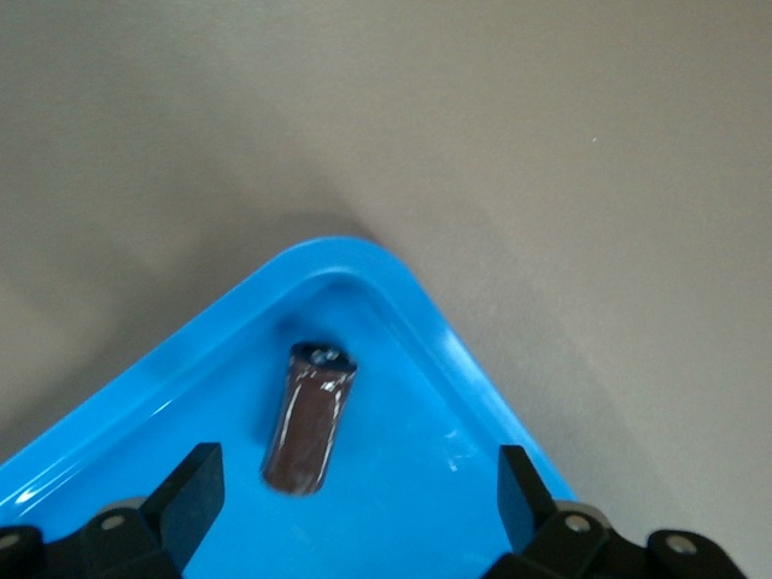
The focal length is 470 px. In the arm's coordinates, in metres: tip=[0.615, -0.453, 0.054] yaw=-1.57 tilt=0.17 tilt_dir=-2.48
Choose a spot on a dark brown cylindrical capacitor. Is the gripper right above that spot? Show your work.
Dark brown cylindrical capacitor: pixel (322, 370)
Where the gripper would land: (355, 399)
Error right in the picture ≈ -0.013 m
Error up in the picture ≈ 0.026 m
Picture right, in the arm's axes = (cos(yaw), sin(yaw)) = (cos(-1.57), sin(-1.57)) = (0.001, -1.000)
Picture up, in the arm's axes = (-sin(yaw), cos(yaw)) = (1.000, 0.001)
Move = error right × picture right + error up × picture up = -0.013 × (0.001, -1.000) + 0.026 × (1.000, 0.001) = (0.026, 0.013) m
New position = tip + move = (0.615, -0.453) + (0.026, 0.013) = (0.641, -0.440) m
Length of the move = √(0.026² + 0.013²) = 0.029 m
Lined up (within 0.02 m)? 0.029 ≥ 0.02, so no
